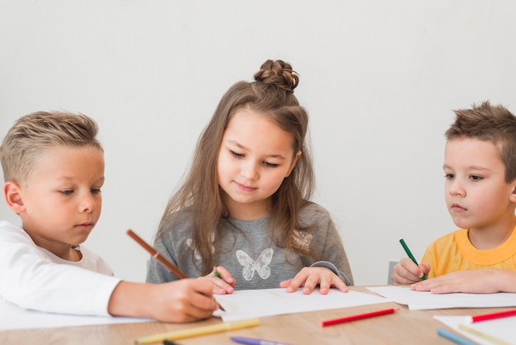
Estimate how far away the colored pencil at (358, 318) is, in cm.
76.1
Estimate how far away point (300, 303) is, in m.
0.867
